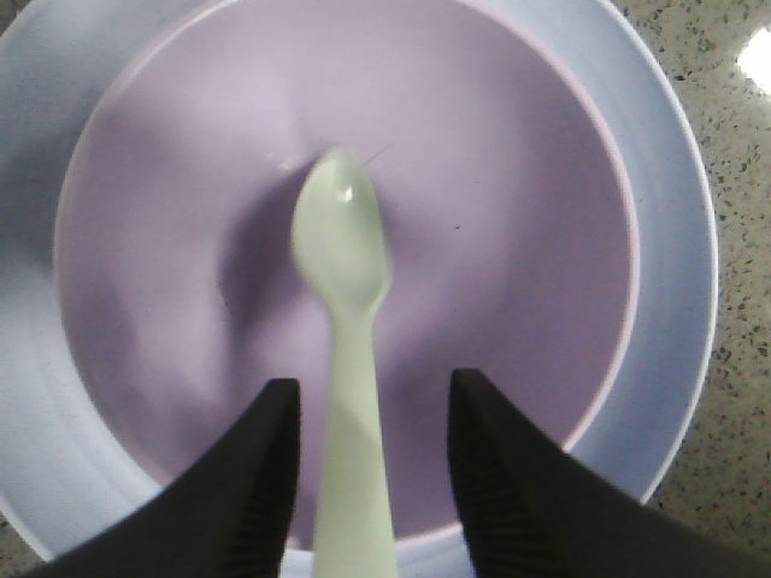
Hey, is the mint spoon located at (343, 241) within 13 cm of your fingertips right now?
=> Yes
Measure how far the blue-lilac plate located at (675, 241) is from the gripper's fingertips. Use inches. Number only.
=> 4.9
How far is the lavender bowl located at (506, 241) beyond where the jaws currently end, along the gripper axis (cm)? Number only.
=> 6.7
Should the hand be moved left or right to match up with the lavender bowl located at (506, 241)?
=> right
